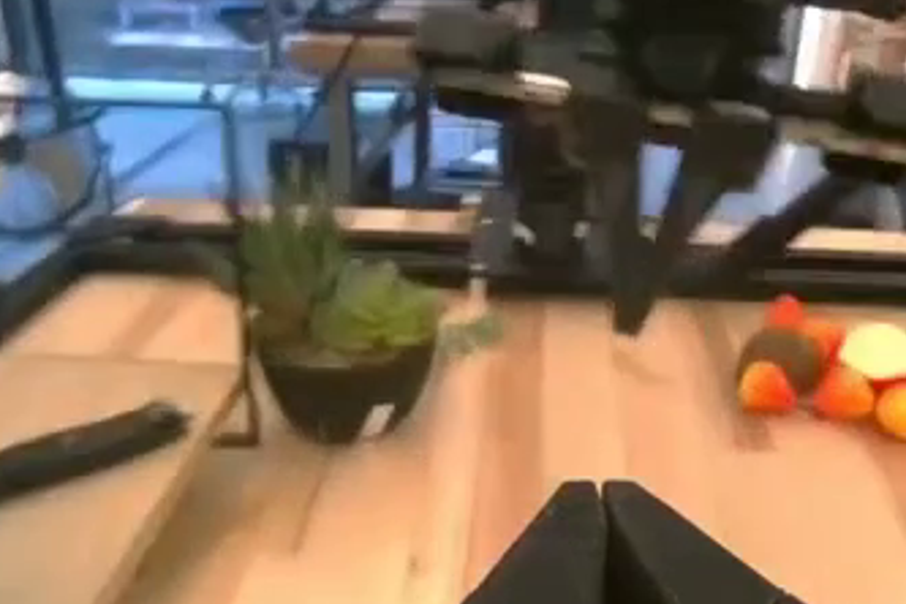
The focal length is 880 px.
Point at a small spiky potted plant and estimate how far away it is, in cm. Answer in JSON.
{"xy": [346, 325], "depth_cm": 46.6}
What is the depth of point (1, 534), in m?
0.33
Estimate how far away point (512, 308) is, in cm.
65.7
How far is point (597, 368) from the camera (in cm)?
57.7
